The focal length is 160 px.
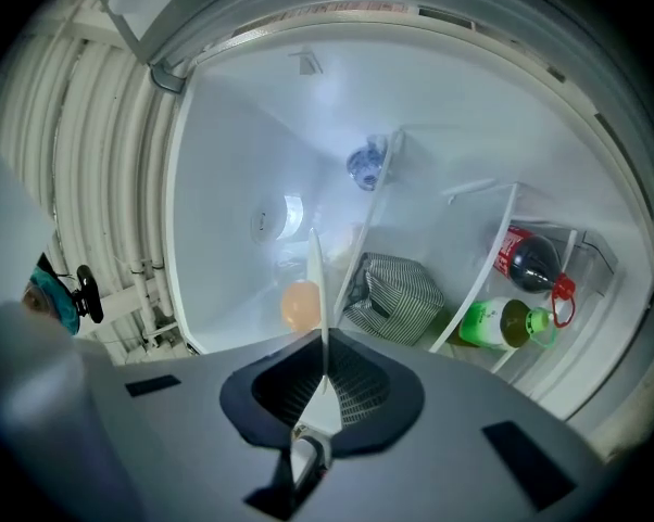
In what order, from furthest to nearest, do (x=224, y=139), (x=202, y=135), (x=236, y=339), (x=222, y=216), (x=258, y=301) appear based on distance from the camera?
1. (x=258, y=301)
2. (x=236, y=339)
3. (x=222, y=216)
4. (x=224, y=139)
5. (x=202, y=135)

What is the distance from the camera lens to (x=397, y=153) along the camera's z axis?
265 millimetres

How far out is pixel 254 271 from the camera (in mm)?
374

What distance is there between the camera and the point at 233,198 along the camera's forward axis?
23.9 cm

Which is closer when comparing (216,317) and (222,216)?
(222,216)

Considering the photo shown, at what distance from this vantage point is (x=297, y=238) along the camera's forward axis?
1.585 ft

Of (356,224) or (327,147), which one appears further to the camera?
(356,224)

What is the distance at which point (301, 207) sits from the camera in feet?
1.49

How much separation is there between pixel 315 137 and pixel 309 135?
1.5cm

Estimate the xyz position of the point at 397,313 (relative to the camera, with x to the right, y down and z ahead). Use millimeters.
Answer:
(140, 105, 309)

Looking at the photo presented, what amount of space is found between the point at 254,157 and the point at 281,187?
0.357ft

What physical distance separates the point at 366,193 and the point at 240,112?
1.241ft

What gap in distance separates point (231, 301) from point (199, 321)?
0.08m

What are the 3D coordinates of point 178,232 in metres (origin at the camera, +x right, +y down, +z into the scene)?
(-0.203, -0.037, 0.178)

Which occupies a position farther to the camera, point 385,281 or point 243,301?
point 243,301

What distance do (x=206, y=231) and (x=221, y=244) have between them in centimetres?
3.9

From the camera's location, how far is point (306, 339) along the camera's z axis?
0.307 ft

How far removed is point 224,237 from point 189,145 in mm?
154

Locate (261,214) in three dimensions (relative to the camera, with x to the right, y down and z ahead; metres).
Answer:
(-0.135, -0.096, 0.317)

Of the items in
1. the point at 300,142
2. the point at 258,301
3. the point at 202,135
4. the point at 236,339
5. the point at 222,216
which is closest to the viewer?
the point at 202,135

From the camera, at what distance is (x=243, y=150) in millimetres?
213

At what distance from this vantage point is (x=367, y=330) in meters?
0.36

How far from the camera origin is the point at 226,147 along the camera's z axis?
18.4 centimetres
